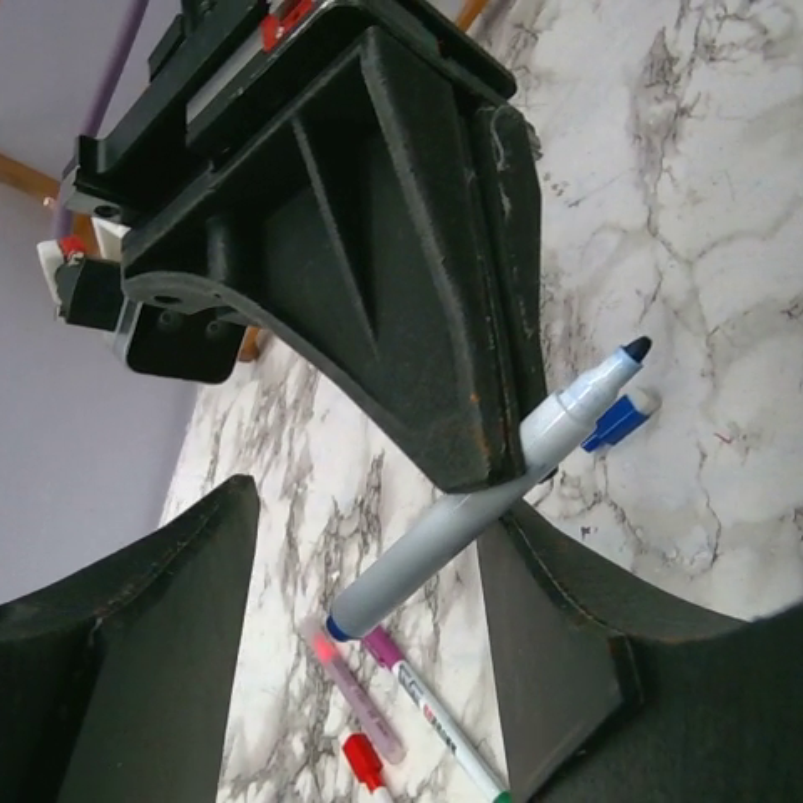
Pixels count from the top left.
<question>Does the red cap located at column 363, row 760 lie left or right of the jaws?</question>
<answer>In the photo, the red cap located at column 363, row 760 is found to the left of the gripper.</answer>
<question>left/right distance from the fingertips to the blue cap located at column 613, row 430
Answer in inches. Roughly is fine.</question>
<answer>The side-to-side move that centers the gripper on the blue cap located at column 613, row 430 is 4 in to the right.</answer>
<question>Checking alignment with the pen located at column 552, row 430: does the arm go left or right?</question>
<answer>To line up with the pen located at column 552, row 430, the gripper must shift right.</answer>
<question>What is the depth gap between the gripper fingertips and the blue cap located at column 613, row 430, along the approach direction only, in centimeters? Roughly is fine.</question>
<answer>Counting only the direction the gripper points, the blue cap located at column 613, row 430 is ahead of the jaw tips by 11 cm.</answer>
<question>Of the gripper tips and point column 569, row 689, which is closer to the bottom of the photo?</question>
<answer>Point column 569, row 689 is closer to the bottom edge than the gripper tips.</answer>
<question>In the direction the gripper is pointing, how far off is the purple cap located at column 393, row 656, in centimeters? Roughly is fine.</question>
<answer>Depth-wise, along the approach, the purple cap located at column 393, row 656 lies in front of the fingers by 5 cm.</answer>
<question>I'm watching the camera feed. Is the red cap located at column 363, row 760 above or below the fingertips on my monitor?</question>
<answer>The red cap located at column 363, row 760 appears below the fingertips in the shot.</answer>
